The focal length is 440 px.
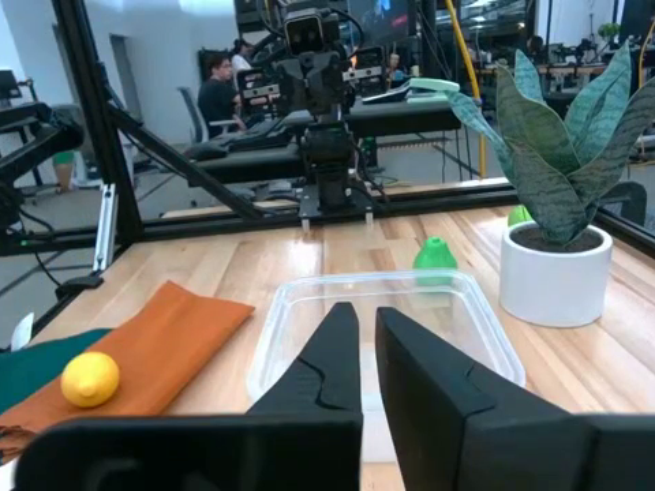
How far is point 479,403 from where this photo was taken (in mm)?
63

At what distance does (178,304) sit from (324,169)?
36.3cm

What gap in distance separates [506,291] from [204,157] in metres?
0.877

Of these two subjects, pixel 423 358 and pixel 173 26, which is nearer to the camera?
pixel 423 358

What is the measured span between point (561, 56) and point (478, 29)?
886 mm

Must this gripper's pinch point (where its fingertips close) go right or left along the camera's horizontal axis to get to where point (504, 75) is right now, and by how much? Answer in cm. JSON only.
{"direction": "right", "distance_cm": 12.5}

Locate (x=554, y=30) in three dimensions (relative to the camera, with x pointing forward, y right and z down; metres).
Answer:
(4.385, 2.222, -2.104)

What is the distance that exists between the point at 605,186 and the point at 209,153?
3.078ft

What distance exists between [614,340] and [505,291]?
3.93 inches

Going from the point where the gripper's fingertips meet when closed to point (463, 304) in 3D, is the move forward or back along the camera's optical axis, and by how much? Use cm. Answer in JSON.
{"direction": "forward", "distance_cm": 26.2}

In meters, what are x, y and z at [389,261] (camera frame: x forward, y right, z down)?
(0.595, 0.082, 0.021)

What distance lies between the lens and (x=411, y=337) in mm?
86

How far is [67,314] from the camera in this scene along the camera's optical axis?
53.3 centimetres

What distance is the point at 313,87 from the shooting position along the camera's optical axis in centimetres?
51.4

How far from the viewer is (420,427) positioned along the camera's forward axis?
7.1cm

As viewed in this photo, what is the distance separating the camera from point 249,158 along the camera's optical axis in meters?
1.097

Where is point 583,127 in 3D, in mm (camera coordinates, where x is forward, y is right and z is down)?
(403, 230, -106)

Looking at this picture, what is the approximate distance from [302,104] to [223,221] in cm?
30.7

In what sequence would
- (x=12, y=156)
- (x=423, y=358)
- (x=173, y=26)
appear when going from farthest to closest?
(x=173, y=26), (x=12, y=156), (x=423, y=358)

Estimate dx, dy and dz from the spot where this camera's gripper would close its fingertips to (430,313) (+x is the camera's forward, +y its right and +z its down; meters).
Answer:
(0.304, 0.087, 0.043)

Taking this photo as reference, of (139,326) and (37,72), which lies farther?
(37,72)

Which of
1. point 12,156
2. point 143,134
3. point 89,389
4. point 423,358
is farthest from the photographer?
point 12,156

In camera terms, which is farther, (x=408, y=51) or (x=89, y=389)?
(x=408, y=51)

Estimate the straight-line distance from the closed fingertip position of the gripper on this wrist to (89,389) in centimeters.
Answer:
30.7

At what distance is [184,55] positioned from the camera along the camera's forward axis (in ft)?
14.848

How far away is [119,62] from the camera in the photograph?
4.438m

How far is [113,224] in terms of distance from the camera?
27.93 inches
